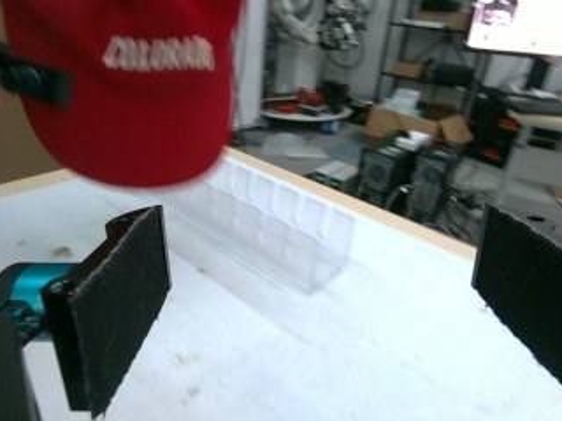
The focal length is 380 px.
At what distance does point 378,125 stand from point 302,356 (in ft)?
8.353

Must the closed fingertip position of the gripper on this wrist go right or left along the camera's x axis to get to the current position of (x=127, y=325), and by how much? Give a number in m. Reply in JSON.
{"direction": "left", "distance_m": 0.041}

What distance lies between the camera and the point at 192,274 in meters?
0.401

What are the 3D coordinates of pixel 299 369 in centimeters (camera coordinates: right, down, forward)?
(1.5, 12.9, 30.8)

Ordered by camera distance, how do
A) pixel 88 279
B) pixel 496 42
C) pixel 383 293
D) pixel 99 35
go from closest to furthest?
1. pixel 88 279
2. pixel 99 35
3. pixel 383 293
4. pixel 496 42

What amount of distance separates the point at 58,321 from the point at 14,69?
250 millimetres

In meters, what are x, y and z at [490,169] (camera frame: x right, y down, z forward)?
(1.457, -0.287, 2.637)

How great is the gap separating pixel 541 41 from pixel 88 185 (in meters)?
1.642

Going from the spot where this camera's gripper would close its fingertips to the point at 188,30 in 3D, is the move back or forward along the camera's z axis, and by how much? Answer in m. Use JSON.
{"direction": "forward", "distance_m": 0.139}

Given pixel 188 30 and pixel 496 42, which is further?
pixel 496 42

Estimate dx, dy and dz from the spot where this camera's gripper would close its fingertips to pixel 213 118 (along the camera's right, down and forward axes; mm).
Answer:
(-60, -76, 177)

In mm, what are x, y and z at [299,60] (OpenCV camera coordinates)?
(146, -1191, 3021)

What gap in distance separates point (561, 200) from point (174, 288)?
2.566 m

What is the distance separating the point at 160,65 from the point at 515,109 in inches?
52.57

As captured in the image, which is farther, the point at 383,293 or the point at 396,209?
the point at 396,209

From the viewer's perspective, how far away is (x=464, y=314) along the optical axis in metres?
0.378

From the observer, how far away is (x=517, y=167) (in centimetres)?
168.3

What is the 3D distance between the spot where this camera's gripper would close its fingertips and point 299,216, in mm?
332

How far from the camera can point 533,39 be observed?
56.42 inches

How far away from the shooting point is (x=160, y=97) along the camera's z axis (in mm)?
267

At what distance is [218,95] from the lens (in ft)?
0.933

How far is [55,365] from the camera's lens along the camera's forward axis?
0.959ft

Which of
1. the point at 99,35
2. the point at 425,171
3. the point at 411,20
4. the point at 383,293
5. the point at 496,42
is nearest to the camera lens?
the point at 99,35

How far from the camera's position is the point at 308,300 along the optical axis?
379mm

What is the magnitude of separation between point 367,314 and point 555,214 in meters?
2.223

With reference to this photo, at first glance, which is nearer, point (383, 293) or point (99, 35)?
point (99, 35)

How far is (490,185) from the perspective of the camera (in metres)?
2.397
